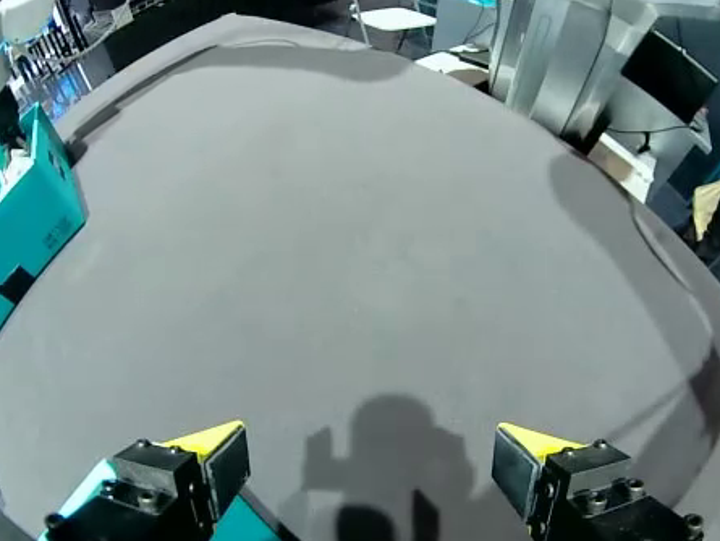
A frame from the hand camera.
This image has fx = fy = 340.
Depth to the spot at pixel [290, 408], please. 268mm
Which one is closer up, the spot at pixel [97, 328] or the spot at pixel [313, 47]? The spot at pixel [97, 328]
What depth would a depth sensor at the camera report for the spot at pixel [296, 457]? 247mm
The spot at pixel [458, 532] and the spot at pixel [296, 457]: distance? 149mm
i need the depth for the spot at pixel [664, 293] 310mm
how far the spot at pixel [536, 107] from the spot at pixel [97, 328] 951mm
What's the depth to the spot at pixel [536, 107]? 699mm
